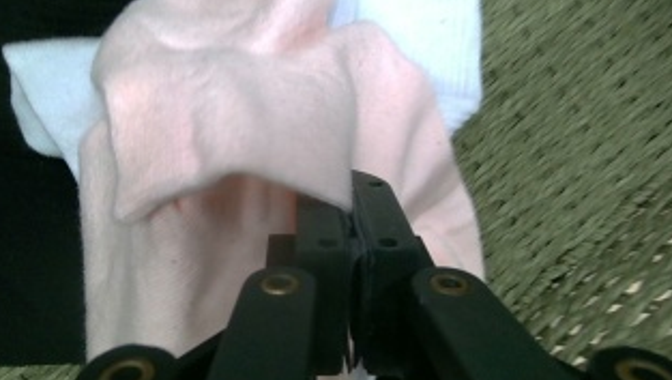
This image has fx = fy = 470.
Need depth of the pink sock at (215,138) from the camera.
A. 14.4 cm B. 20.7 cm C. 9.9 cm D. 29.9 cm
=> C.
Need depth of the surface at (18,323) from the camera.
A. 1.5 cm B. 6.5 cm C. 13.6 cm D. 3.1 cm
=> C.
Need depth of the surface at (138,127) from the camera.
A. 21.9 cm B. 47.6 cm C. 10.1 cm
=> C.
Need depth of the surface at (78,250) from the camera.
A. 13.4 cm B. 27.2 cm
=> A.
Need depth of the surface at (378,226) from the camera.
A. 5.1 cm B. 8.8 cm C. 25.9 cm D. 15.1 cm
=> B.
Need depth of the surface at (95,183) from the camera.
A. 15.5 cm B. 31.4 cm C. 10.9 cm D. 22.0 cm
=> C.
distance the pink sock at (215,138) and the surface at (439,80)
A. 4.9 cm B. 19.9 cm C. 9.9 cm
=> C.
